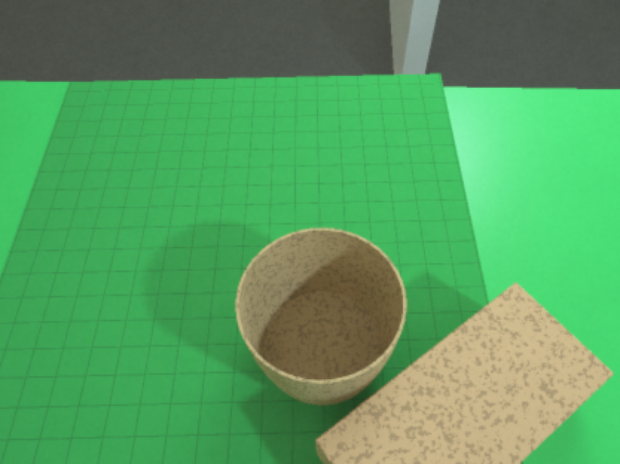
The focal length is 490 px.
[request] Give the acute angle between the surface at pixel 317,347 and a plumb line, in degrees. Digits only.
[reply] 90
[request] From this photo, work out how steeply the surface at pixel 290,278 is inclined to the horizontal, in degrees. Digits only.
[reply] 83
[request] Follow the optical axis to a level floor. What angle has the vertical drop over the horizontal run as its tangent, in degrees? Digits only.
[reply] 57
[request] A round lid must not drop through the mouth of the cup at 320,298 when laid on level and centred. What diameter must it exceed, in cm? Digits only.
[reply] 10
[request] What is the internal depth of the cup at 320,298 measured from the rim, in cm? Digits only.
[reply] 7
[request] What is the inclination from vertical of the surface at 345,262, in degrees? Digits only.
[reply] 5
